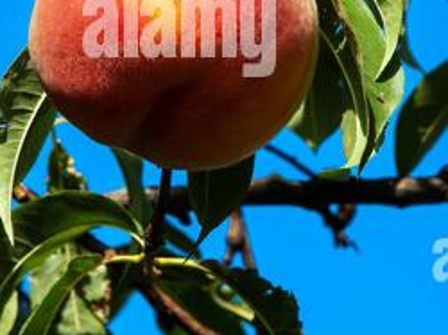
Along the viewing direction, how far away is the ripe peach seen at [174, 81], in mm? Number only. 460
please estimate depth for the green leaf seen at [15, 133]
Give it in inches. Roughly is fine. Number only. 20
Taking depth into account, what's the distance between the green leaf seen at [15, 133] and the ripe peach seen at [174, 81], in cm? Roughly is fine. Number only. 8
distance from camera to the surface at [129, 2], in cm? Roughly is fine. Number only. 45
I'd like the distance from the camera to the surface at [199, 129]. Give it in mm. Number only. 467
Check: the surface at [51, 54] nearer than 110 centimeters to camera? Yes
